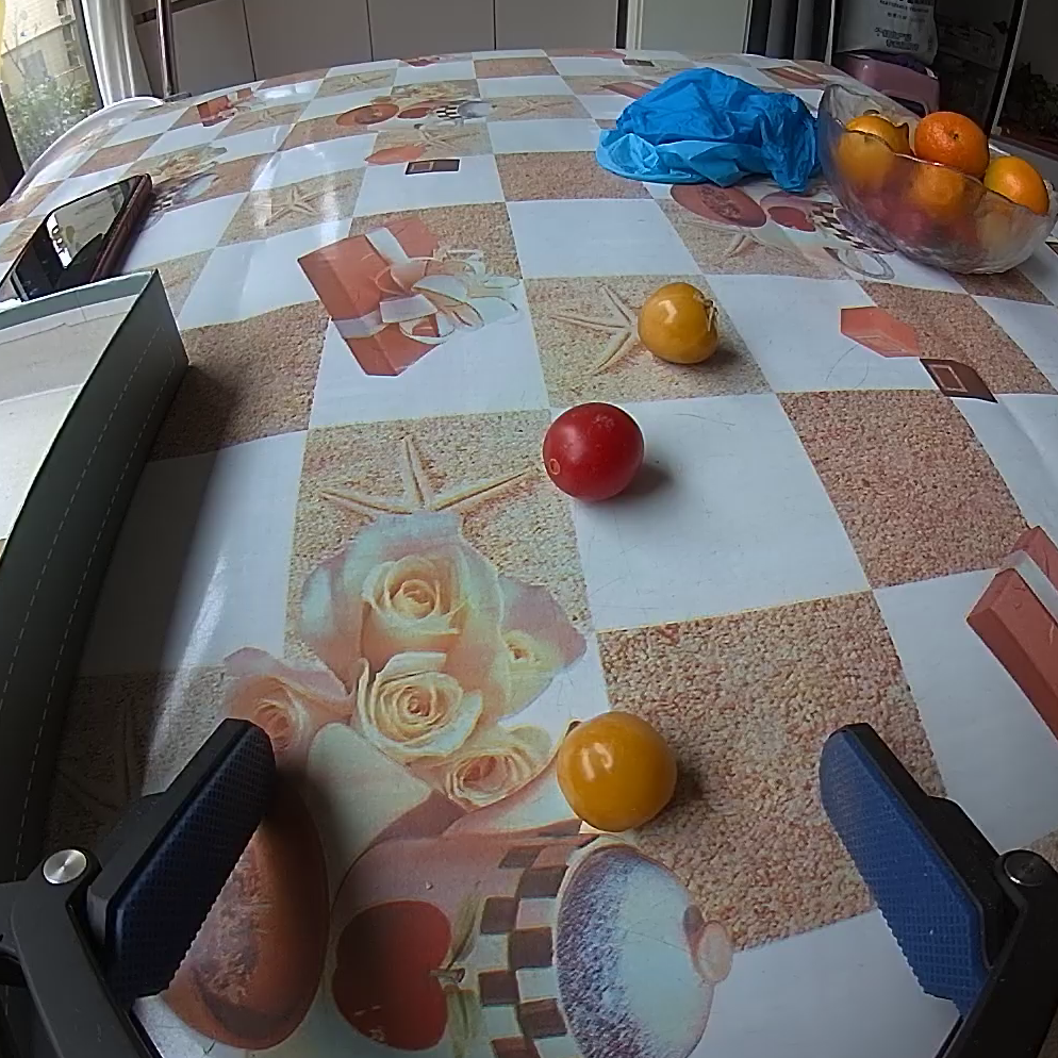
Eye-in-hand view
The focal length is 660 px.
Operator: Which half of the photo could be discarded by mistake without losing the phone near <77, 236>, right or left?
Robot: Right.
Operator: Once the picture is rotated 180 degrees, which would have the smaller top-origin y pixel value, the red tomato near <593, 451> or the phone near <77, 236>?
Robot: The red tomato.
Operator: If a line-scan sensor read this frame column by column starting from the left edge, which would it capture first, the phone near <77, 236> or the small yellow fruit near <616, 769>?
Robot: The phone.
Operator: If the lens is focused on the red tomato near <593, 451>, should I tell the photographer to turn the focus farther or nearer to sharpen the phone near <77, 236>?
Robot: Farther.
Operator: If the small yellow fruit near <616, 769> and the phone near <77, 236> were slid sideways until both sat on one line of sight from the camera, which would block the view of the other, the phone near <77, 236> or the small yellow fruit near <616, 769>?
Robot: The small yellow fruit.
